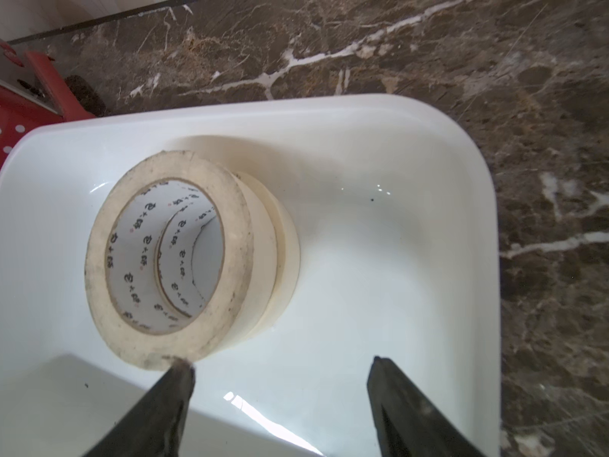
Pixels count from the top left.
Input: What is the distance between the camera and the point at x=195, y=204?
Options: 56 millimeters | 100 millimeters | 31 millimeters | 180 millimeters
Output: 180 millimeters
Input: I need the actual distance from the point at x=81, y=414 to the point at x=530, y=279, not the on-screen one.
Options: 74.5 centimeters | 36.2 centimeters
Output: 36.2 centimeters
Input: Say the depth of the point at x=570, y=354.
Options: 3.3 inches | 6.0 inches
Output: 6.0 inches
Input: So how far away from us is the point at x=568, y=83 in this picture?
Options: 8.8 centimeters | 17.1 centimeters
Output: 17.1 centimeters
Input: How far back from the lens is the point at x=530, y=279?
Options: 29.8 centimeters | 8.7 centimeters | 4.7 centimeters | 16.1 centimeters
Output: 16.1 centimeters
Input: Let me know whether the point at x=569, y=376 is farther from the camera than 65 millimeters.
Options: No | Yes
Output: Yes
